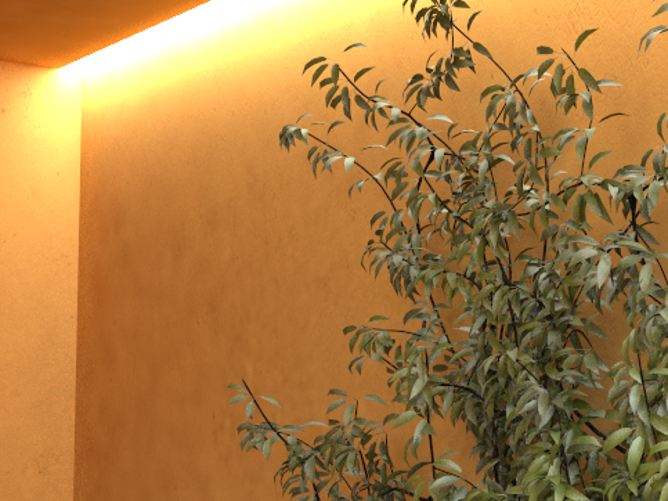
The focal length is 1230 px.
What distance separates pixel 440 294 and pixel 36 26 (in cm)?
253

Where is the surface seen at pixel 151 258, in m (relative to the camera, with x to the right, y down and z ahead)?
(-0.83, 0.04, 5.56)

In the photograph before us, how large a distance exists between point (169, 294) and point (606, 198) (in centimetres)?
259

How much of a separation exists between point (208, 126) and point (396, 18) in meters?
1.31

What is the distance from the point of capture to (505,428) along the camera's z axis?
3.01m

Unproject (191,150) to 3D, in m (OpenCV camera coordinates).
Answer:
(-0.61, -0.43, 5.28)

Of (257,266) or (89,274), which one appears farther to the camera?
(89,274)

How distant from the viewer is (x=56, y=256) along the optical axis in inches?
245

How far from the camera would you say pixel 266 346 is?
4.68 metres

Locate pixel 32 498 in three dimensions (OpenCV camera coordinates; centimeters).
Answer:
(-152, 125, 608)

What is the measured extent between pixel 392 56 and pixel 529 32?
65cm

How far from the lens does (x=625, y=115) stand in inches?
127

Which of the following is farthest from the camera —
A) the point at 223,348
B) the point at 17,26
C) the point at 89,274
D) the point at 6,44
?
the point at 89,274

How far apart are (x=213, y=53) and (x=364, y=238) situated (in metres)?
1.38

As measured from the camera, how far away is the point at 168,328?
5.39m

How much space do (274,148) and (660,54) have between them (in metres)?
1.88

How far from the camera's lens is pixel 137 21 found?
528cm

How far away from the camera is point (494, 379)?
120 inches

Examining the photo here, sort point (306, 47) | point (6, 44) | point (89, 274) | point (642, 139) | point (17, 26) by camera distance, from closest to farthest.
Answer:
point (642, 139) → point (306, 47) → point (17, 26) → point (6, 44) → point (89, 274)

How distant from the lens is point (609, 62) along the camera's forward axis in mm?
3296

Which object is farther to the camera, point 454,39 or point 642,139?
point 454,39

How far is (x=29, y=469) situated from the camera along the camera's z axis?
240 inches

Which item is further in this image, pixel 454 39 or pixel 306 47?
pixel 306 47
